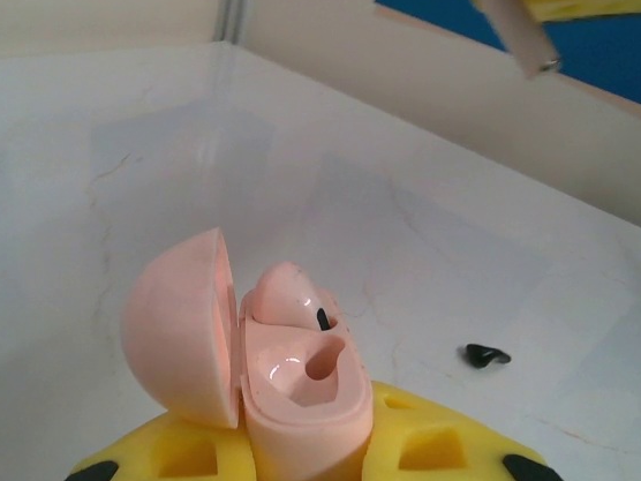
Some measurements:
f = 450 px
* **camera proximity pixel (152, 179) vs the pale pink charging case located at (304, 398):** the pale pink charging case located at (304, 398)
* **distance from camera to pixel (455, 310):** 33 cm
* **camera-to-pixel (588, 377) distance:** 31 cm
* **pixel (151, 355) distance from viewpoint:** 6 cm
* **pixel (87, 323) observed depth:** 22 cm
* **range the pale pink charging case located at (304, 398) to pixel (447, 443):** 2 cm
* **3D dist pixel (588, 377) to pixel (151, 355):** 33 cm
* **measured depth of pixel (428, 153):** 58 cm
